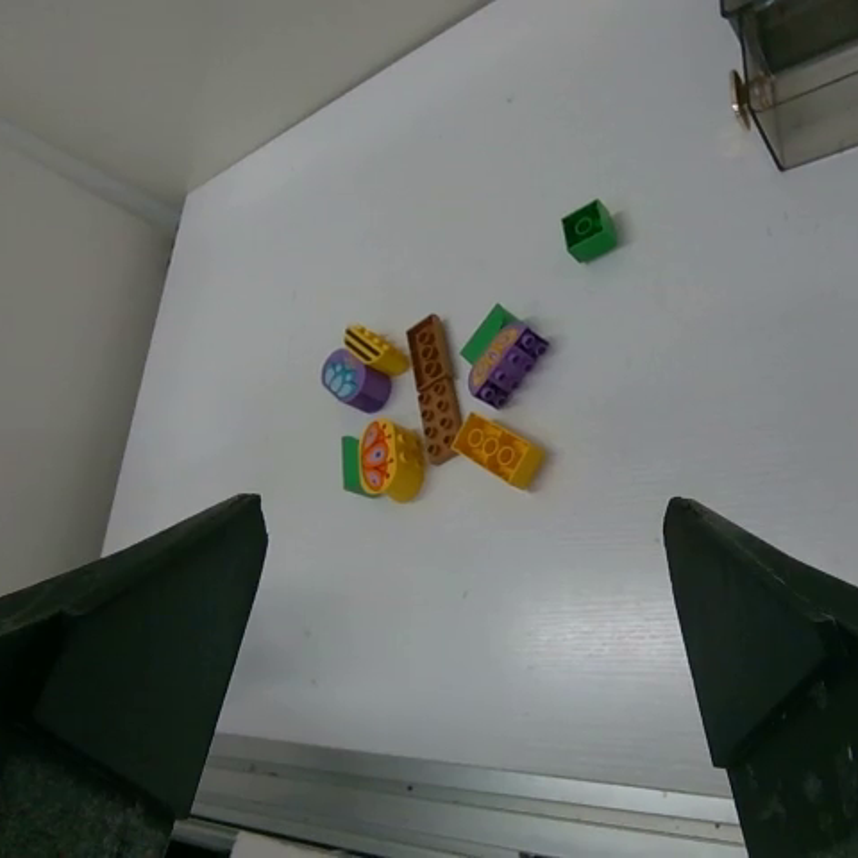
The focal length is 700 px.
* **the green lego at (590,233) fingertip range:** 39.4 cm
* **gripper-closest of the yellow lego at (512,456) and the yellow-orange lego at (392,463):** the yellow lego
